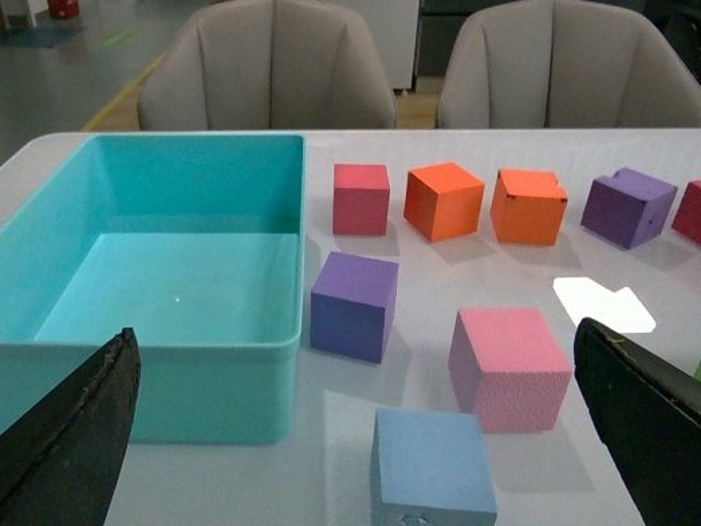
Aligning the TCP with the blue block at pixel (432, 478) requires a shift to the right.
From the wrist cam's viewpoint, getting the tool on the blue block at pixel (432, 478) means going down.
In the gripper's forward direction, the gap from the tips to the blue block at pixel (432, 478) measures 9 cm.
